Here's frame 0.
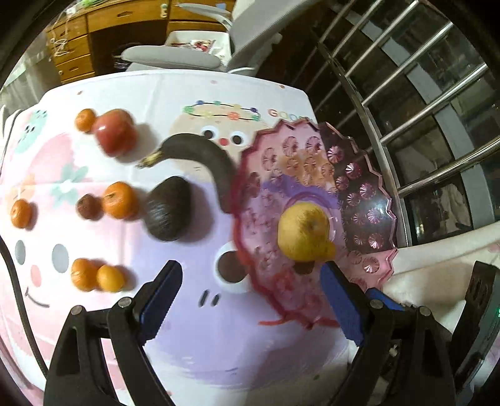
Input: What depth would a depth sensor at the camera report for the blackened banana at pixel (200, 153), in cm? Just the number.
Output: 23.4
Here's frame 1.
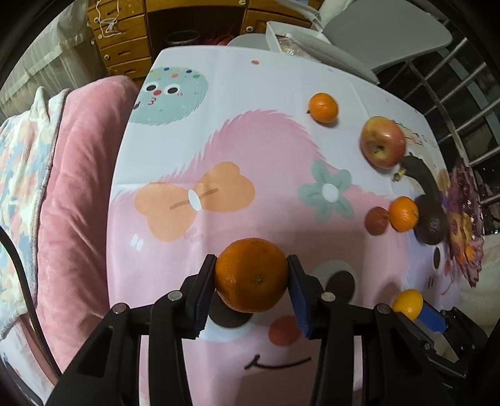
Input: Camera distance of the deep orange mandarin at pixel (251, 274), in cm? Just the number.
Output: 9.6
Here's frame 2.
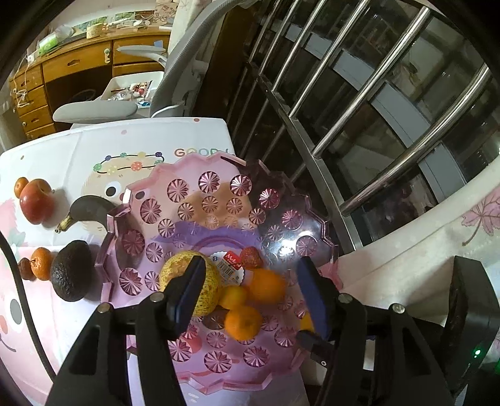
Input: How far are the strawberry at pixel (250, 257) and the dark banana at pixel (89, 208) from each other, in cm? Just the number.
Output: 22.9
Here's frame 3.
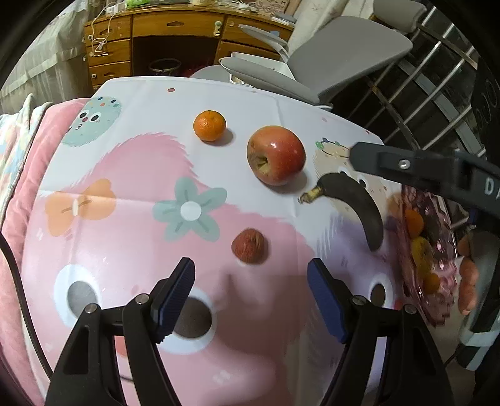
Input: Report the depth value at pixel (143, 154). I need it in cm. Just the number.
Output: 19.7
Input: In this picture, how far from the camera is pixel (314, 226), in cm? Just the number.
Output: 22.3
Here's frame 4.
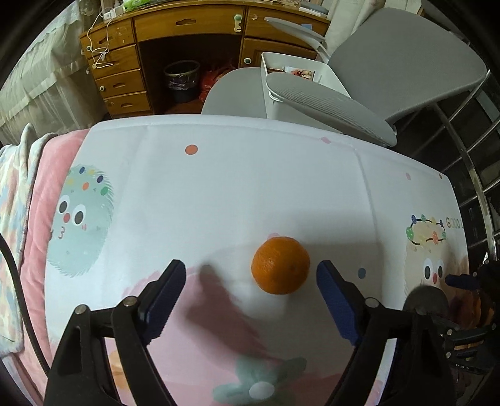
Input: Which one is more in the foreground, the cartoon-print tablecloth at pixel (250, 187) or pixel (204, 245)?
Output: pixel (204, 245)
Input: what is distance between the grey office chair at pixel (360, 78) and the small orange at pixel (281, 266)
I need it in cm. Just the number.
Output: 55.7
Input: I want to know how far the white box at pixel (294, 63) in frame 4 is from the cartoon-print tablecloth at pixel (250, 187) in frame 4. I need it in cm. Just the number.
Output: 62.7
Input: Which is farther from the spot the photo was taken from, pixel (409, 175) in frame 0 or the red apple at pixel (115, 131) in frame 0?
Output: pixel (409, 175) in frame 0
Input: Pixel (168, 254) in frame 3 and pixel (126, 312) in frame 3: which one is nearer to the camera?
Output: pixel (126, 312) in frame 3
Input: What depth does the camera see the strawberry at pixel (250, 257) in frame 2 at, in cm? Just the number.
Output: 23.7
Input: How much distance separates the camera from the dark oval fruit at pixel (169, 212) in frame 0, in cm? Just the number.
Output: 17.7
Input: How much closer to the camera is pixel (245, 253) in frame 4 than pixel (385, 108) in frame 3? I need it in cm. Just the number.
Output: 33.5
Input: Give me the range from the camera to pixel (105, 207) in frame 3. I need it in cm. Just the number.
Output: 16.1
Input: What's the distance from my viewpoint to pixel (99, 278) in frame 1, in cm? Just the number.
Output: 30.7
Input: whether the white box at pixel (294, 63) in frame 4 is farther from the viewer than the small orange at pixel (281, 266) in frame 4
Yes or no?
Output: yes
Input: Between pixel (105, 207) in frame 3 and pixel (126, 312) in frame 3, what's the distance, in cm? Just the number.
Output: 14.8
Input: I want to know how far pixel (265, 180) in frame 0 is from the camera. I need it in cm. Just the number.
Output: 24.0
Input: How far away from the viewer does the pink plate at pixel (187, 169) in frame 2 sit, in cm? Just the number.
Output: 22.6
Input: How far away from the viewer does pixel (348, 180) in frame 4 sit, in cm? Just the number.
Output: 18.4
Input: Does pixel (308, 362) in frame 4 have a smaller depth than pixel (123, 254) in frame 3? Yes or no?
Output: yes
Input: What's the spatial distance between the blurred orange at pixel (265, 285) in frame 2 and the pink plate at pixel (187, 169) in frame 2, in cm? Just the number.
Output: 16.9
